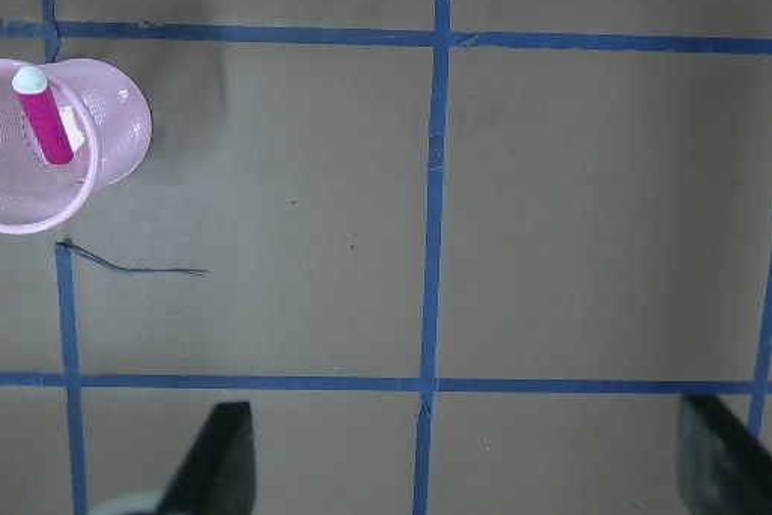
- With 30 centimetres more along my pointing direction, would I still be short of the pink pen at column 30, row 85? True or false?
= False
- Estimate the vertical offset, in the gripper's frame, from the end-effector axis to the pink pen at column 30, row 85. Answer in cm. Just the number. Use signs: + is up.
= 7.9
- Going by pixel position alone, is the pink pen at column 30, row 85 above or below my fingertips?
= Above
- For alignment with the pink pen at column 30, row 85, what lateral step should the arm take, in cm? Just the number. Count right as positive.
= -19.4
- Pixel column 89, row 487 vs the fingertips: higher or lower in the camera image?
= Lower
